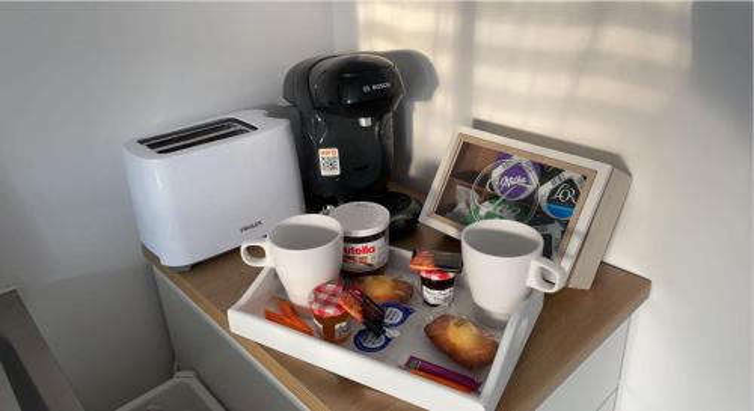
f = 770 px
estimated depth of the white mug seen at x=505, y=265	84.8 centimeters
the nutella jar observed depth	95.4 centimeters
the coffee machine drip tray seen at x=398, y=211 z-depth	110.1 centimeters
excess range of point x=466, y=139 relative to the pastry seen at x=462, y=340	21.6 centimeters
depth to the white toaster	102.3 centimeters
